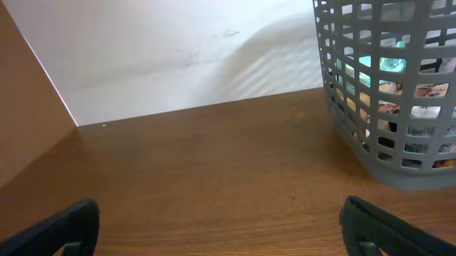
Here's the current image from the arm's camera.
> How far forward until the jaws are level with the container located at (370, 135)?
17.6 cm
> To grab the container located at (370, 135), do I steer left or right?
right
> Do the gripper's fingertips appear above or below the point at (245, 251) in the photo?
above
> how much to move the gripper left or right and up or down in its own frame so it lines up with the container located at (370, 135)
17.3 cm right, then 5.8 cm down
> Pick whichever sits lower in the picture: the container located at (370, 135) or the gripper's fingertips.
the gripper's fingertips
